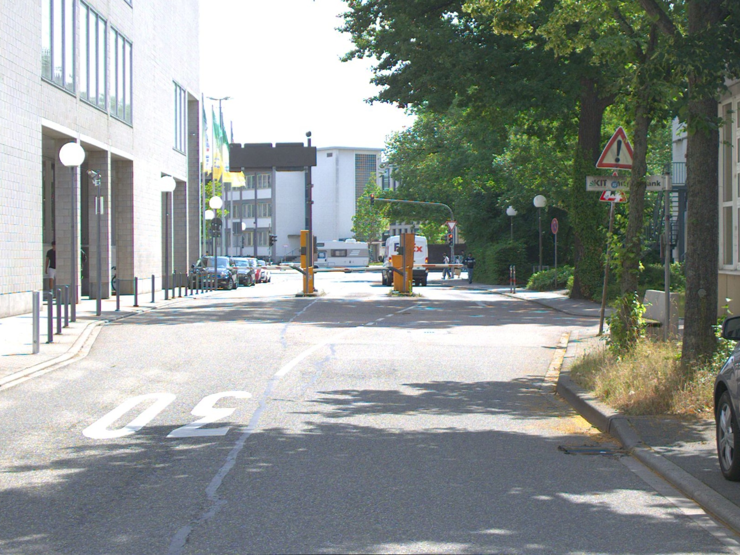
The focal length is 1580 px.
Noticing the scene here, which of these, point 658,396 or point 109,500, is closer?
point 109,500

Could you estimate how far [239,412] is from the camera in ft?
49.5

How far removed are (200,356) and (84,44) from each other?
24.7 metres

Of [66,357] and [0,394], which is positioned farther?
[66,357]

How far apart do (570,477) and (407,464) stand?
122 cm

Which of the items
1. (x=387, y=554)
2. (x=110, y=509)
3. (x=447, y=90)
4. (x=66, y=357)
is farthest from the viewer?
(x=447, y=90)

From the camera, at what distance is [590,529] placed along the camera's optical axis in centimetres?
897

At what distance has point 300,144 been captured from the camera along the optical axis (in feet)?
189

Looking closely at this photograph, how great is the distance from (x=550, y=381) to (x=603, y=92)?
29.6 m

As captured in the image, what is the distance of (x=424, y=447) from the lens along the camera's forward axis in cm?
1267

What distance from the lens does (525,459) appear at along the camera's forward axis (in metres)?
12.1

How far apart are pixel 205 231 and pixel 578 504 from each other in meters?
68.8

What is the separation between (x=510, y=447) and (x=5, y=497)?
4.37 meters

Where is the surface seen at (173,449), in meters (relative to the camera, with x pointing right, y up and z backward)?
(-1.54, -1.34, -12.43)

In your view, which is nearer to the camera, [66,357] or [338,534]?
[338,534]

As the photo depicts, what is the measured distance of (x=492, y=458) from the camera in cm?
1206

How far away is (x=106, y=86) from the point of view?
157 feet

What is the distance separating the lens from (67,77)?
42.3m

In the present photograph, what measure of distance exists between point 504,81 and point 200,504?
33713 mm

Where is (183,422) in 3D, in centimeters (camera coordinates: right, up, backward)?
(-168, -130, -1428)

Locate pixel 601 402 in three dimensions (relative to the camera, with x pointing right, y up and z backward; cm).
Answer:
(223, -119, -1524)

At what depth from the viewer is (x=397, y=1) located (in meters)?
48.0

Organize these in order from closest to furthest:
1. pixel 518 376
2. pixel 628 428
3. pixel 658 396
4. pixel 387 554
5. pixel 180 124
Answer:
pixel 387 554, pixel 628 428, pixel 658 396, pixel 518 376, pixel 180 124
